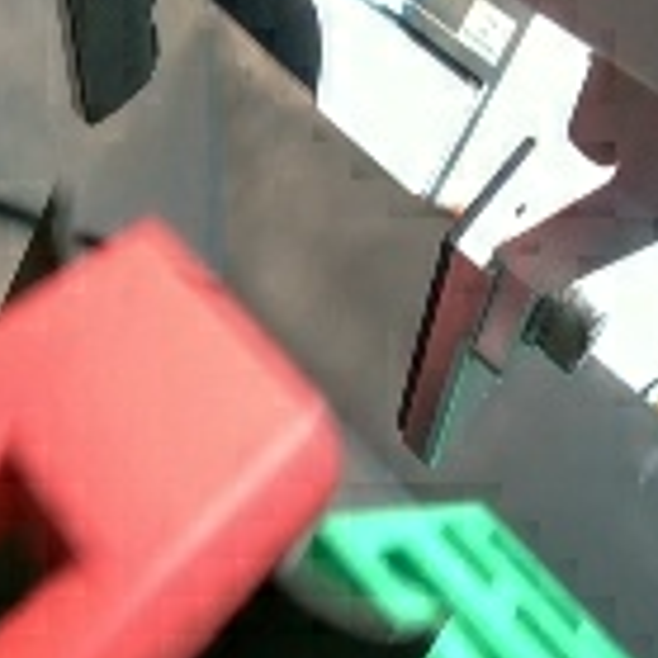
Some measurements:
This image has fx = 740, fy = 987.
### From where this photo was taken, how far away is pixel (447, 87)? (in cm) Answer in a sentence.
From where the picture was taken, pixel (447, 87) is about 252 cm away.

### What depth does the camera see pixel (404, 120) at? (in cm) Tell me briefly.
From the lens, pixel (404, 120) is about 254 cm away.

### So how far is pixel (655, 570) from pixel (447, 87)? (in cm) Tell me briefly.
Between pixel (655, 570) and pixel (447, 87), the distance is 213 cm.

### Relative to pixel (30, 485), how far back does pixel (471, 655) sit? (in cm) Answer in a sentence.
The distance from the camera to pixel (471, 655) minus the distance to pixel (30, 485) comes out to 11 cm.

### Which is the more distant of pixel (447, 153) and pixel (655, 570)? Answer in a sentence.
In terms of distance to the camera, between pixel (447, 153) and pixel (655, 570) the larger belongs to pixel (447, 153).

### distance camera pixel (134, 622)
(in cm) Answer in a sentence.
The distance between the camera and pixel (134, 622) comes out to 11 cm.

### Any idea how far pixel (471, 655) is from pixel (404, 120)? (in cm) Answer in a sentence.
Taking depth into account, pixel (471, 655) and pixel (404, 120) are 239 cm apart.

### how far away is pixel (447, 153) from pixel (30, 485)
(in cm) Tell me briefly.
As the crow flies, pixel (30, 485) to pixel (447, 153) is 243 cm.

